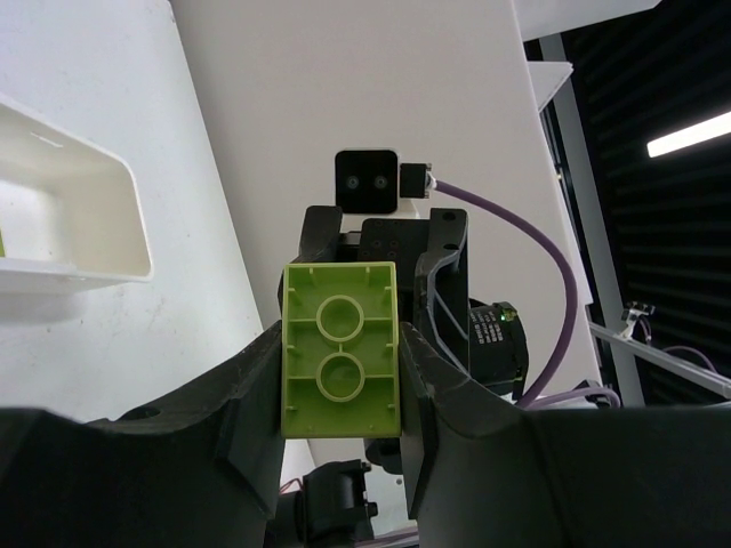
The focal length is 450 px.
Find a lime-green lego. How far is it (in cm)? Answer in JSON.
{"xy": [338, 311], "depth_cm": 13.4}
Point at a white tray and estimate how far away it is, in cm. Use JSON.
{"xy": [72, 227], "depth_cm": 34.0}
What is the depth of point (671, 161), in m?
2.99
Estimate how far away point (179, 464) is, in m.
0.05
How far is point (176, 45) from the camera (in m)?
0.69
